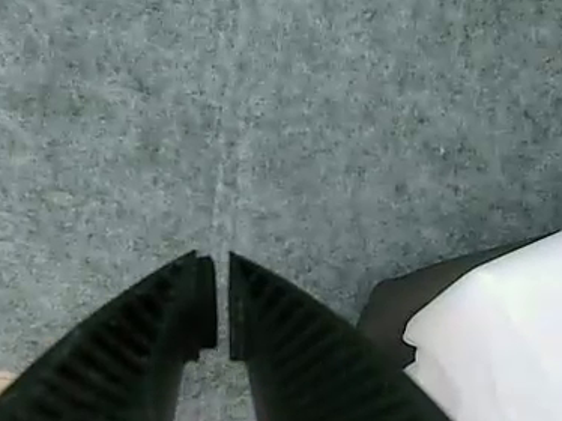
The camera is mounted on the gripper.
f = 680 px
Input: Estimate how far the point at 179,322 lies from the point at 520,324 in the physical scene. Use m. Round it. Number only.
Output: 0.16
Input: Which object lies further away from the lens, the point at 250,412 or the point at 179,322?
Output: point at 250,412
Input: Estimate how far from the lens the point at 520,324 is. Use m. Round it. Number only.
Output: 0.24
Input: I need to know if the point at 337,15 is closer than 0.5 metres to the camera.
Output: Yes.
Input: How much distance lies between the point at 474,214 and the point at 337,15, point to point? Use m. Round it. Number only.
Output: 0.10
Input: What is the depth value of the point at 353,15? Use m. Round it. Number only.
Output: 0.25
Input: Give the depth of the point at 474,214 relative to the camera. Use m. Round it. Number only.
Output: 0.27
